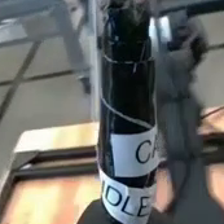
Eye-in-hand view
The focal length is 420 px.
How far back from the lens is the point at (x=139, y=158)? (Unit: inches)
3.3
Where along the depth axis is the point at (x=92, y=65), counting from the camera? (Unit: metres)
2.872
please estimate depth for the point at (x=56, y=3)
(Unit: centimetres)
248.0
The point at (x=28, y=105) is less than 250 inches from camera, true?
Yes
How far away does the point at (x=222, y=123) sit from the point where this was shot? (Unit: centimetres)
89.5
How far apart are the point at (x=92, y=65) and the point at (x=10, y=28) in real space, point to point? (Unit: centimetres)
61.4
